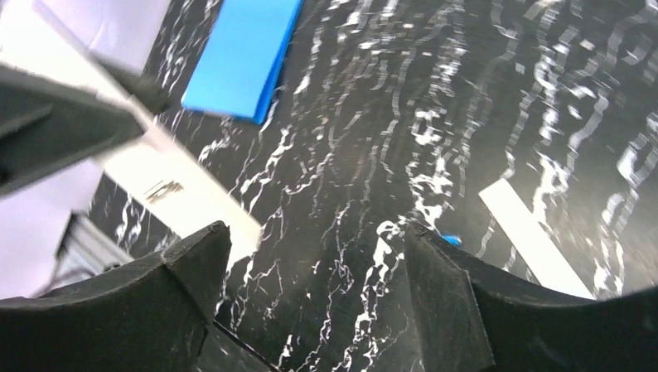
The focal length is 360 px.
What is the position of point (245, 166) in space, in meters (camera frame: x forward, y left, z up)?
(0.515, 0.119, 0.027)

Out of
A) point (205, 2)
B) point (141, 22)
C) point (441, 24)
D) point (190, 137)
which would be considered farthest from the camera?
point (141, 22)

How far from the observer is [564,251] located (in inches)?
12.41

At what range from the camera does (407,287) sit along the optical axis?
1.229 ft

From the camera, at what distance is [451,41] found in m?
0.41

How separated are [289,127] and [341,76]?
0.318 feet

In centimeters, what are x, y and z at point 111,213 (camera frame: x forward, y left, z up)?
(65.1, 39.4, -5.0)

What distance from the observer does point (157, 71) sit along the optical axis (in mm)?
665

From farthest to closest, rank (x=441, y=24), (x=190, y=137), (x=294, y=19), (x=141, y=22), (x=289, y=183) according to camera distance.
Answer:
(x=141, y=22), (x=190, y=137), (x=294, y=19), (x=289, y=183), (x=441, y=24)

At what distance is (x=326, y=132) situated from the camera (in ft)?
1.51

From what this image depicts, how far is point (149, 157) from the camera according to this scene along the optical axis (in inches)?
6.77

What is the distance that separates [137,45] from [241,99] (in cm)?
32.5

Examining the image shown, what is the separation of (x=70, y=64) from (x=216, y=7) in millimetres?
537

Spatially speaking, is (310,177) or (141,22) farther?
(141,22)

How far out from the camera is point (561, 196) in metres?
0.33

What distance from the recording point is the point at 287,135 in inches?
19.33

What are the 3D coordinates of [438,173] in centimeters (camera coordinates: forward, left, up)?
(38.2, -11.7, 1.3)

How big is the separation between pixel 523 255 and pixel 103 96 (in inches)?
13.52

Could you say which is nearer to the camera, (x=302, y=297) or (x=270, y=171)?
(x=302, y=297)

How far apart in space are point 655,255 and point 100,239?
0.77 m

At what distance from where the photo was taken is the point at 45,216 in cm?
65.8

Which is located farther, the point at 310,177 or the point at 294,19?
the point at 294,19

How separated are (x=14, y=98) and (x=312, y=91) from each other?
36.6 centimetres
